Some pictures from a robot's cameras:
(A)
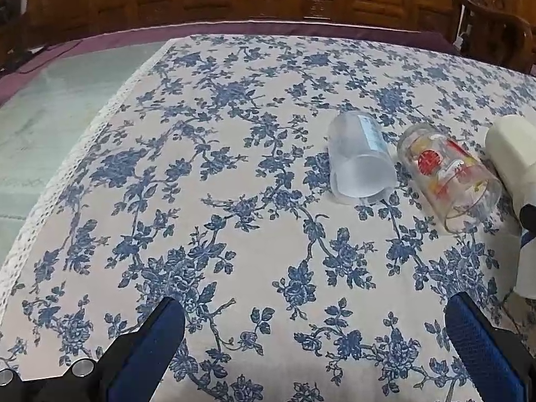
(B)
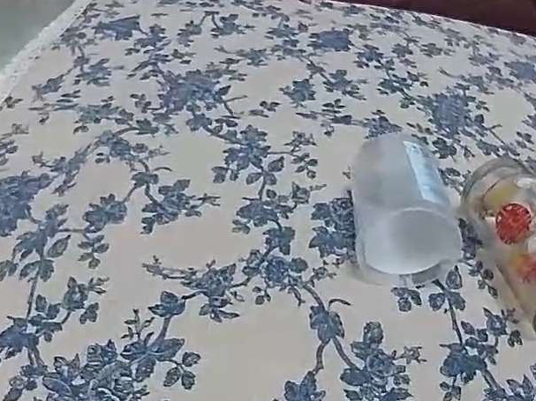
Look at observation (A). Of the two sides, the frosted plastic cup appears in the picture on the right.
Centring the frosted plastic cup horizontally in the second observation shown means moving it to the left.
